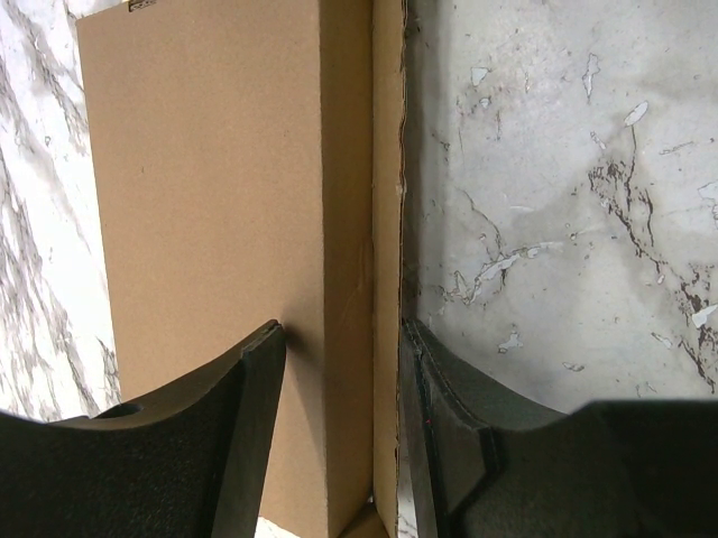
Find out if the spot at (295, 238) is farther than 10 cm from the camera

yes

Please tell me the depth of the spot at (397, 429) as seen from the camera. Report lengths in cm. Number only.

16

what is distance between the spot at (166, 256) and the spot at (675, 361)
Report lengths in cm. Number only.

18

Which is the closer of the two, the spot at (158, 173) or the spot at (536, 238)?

spot at (536, 238)

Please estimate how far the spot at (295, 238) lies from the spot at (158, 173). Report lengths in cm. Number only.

7

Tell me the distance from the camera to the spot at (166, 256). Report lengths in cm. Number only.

18

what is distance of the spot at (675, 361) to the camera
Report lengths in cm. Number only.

12

